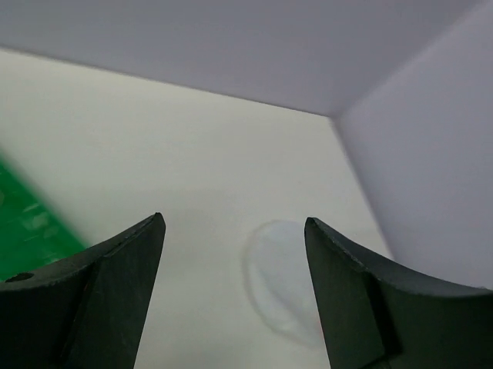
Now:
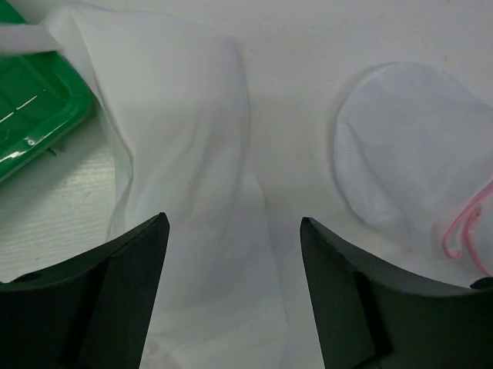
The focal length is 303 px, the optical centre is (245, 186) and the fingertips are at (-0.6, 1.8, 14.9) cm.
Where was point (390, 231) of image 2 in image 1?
[293, 335]
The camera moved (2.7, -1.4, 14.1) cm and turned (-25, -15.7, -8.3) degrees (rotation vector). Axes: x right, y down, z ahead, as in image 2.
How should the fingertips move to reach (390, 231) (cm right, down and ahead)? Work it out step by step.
Same point in image 1: (293, 335)
Lens distortion: small
Without the rotation = (293, 335) rotated by (25, 15.7, 8.3) degrees = (362, 208)
Shift in x = 362 - 390 = -28 px
Pixels from centre = 362 - 245 = 117 px
Depth = (focal length × move right - pixels from centre × move ahead) / shift = (303 × 2.7 - 117 × 14.1) / (-28) = (818.1 - 1649.7) / (-28) = -831.6 / (-28) = 29.7 cm
Right of the camera ≈ 14.4 cm
Down from the camera ≈ 4.5 cm
From the fingertips = (right, down, depth) - fingertips = (14.4, 4.5, 29.7) - (-0.6, 1.8, 14.9) = (15.0, 2.7, 14.8) cm
If I closed now, would that point be between the fingertips? no
